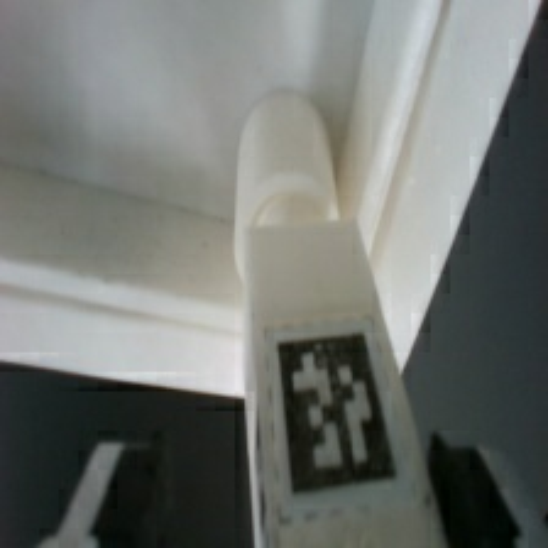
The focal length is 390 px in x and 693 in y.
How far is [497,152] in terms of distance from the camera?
14.2 cm

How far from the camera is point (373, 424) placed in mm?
80

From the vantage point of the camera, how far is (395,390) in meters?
0.084

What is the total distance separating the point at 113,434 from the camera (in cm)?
20.9

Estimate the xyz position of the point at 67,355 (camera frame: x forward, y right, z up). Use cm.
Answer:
(13.8, -7.5, -1.7)

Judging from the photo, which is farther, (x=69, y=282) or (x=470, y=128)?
(x=69, y=282)

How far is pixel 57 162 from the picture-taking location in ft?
0.452

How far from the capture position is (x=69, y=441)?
21.1 cm

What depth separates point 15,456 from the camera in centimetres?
21.6

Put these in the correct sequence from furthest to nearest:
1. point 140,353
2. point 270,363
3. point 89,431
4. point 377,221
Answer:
point 89,431, point 140,353, point 377,221, point 270,363

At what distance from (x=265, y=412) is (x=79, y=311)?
0.082 meters

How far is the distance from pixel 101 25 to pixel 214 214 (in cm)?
5.1

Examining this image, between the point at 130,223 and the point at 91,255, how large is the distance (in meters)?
0.015

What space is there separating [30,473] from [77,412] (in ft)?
0.171

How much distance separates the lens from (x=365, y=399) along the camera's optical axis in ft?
0.271

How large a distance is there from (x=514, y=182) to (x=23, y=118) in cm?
17.8

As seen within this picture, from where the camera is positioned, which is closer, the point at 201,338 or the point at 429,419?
the point at 201,338

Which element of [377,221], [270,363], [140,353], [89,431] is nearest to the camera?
[270,363]

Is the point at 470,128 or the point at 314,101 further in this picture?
the point at 314,101

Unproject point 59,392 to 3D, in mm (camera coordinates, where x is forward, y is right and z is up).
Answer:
(194, -109, -35)

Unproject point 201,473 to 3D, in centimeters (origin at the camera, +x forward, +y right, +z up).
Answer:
(22.6, -4.4, -6.7)

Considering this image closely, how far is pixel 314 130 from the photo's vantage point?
12.2 cm
